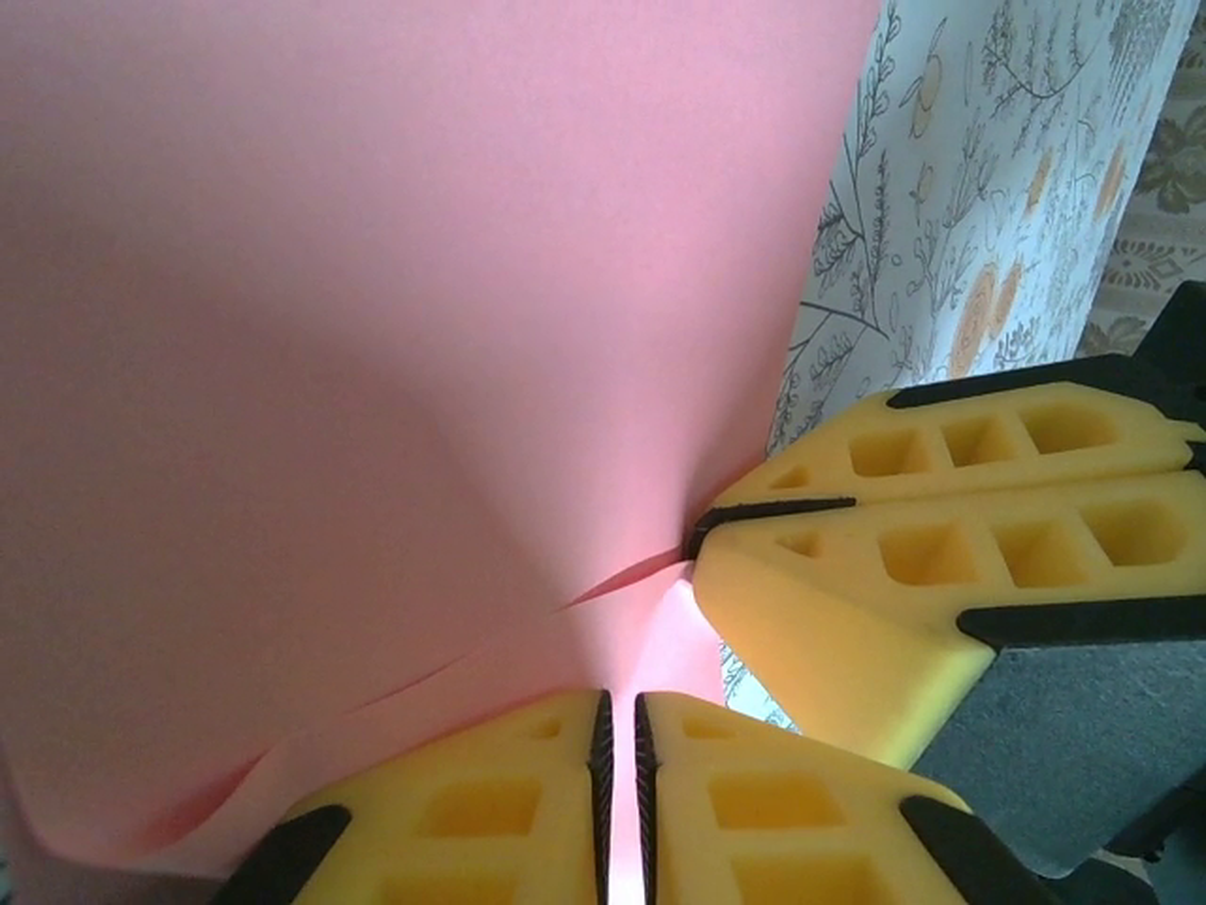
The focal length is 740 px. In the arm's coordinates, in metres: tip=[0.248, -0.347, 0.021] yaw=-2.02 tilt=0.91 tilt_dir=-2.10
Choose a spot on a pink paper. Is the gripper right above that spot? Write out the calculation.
Pink paper: at (400, 302)
Spot straight below the gripper: (576, 694)
Gap right in the image: about -0.017 m
Gap up in the image: about 0.059 m
Image right, in the arm's axes = (cos(yaw), sin(yaw)) = (cos(-2.02), sin(-2.02)) = (-0.434, -0.901)
Image up, in the arm's axes = (-sin(yaw), cos(yaw)) = (0.901, -0.434)
Move = gap right * image right + gap up * image up = -0.017 * (-0.434, -0.901) + 0.059 * (0.901, -0.434) = (0.061, -0.010) m
New position = tip + move = (0.248, -0.347) + (0.061, -0.010) = (0.309, -0.357) m
Length of the move = sqrt(0.061^2 + (-0.010)^2) = 0.062 m
Lined up (within 0.02 m)? 0.062 >= 0.02, so no
